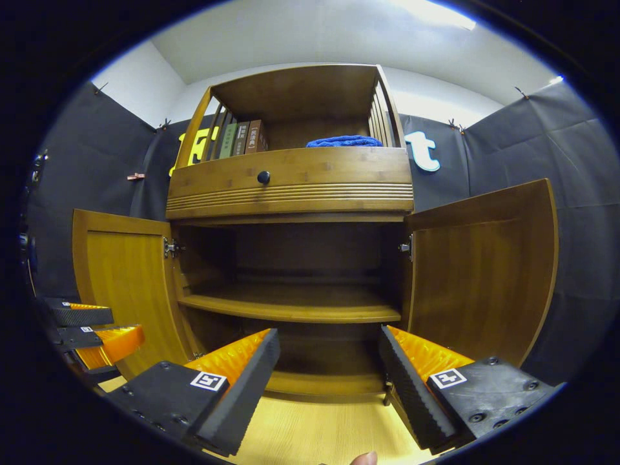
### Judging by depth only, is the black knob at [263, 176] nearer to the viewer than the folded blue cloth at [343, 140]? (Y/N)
Y.

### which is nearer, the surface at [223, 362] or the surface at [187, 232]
The surface at [223, 362].

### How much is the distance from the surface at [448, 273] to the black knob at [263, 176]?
355 mm.

